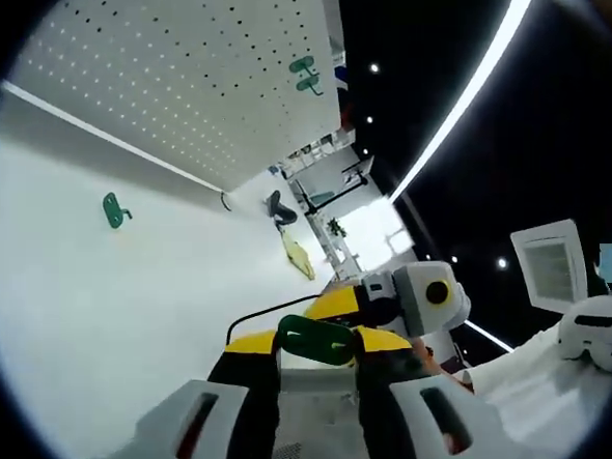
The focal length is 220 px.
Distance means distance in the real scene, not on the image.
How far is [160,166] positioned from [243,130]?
179 mm

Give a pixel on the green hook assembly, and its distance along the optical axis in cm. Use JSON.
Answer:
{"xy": [316, 340], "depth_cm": 11.0}

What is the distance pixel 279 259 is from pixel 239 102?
0.544 meters

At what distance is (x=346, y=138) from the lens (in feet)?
16.168

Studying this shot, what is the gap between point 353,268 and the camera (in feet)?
19.124

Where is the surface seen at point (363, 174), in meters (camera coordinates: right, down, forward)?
(0.651, -0.625, 2.382)

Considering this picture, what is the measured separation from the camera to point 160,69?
17.9cm

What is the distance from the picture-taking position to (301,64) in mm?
292

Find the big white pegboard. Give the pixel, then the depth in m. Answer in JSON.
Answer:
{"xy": [195, 68], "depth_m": 0.212}

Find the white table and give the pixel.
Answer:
[90, 317]

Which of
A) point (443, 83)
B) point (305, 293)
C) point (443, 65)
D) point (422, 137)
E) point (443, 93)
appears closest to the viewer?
point (305, 293)

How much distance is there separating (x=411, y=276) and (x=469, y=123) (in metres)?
2.848

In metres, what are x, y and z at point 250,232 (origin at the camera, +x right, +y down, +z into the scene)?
(-0.163, 0.009, 0.631)

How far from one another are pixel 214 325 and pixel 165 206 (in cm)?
21.0

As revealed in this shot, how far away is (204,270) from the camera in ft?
1.127

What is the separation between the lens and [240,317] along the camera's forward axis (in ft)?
1.196

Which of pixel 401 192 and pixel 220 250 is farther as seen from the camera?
pixel 401 192

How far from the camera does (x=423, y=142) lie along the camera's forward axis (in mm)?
3101

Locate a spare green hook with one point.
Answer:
(114, 210)

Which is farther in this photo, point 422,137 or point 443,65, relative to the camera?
point 422,137

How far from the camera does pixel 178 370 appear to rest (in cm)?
18.2
